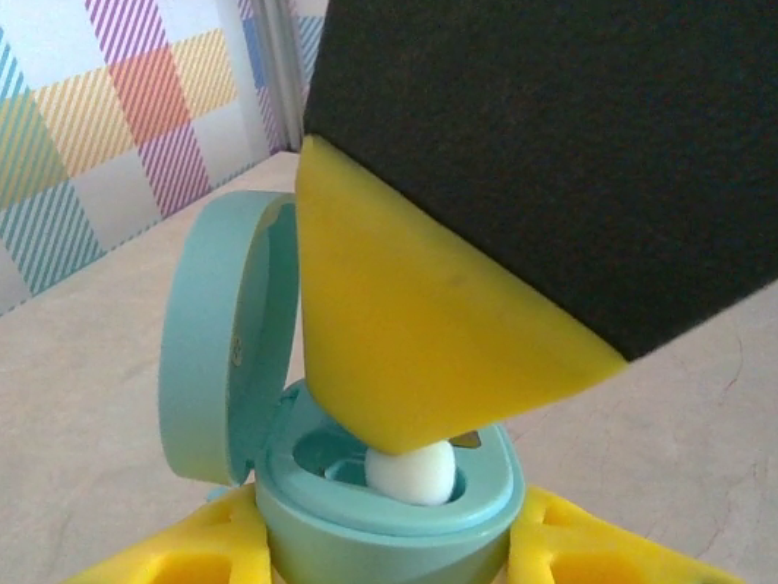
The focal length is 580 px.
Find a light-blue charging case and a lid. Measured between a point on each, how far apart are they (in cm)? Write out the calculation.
Light-blue charging case: pixel (373, 558), depth ≈ 6.7 cm
Lid: pixel (230, 316), depth ≈ 6.4 cm
Difference across the image ≈ 3.2 cm
Depth difference = 6.7 − 6.4 = 0.3 cm
Total distance = √(difference across the image² + depth difference²) = √(3.2² + 0.3²) = 3.2 cm
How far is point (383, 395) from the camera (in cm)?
6.5
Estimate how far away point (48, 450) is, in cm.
39.2
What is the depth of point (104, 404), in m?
0.424
